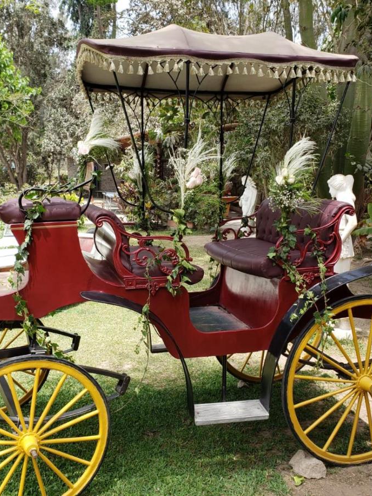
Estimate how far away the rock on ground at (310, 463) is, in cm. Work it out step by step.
Opposite edges: (291, 457), (324, 477)
Physical size ≈ 23.0 cm
Apparent size = √((324 − 291)² + (477 − 457)²) = 39 px
Focal length ≈ 480 px
Distance from the camera = focal length × physical size / apparent size = 480 × 23.0 / 39 = 283.1 cm
